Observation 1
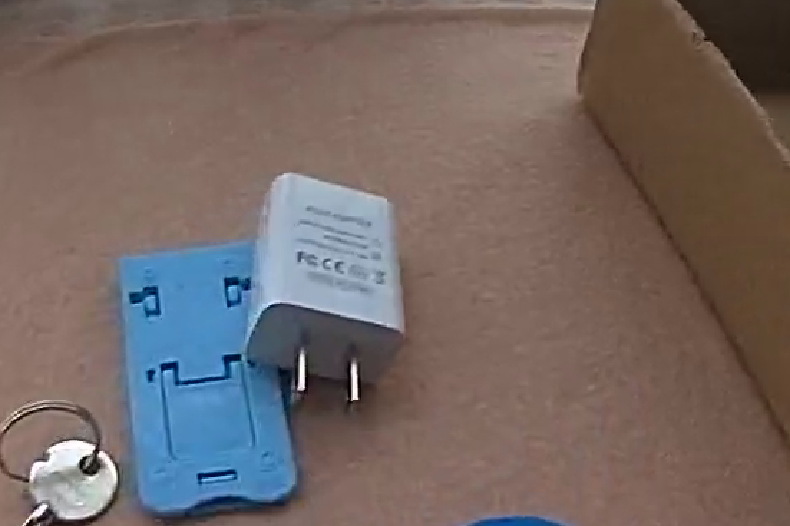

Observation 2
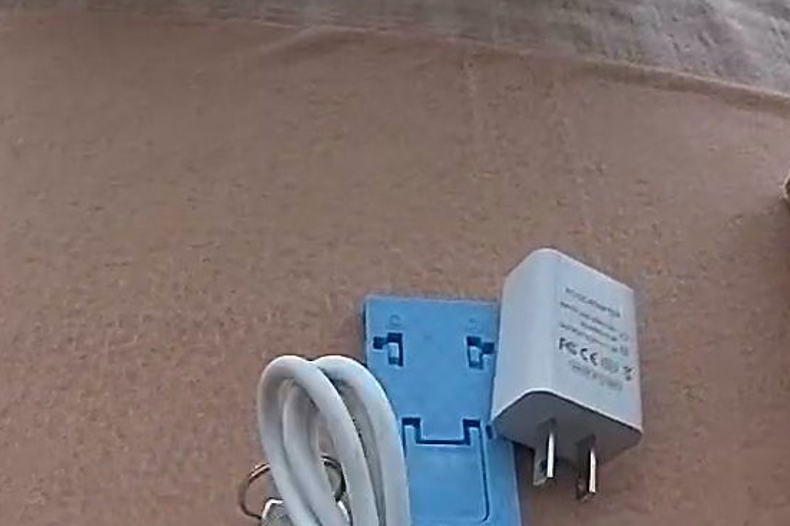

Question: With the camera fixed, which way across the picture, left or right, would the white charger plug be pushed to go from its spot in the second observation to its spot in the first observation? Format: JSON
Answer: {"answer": "left"}

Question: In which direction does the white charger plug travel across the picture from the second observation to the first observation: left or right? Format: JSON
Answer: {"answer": "left"}

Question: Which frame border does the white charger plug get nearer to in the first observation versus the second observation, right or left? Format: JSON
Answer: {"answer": "left"}

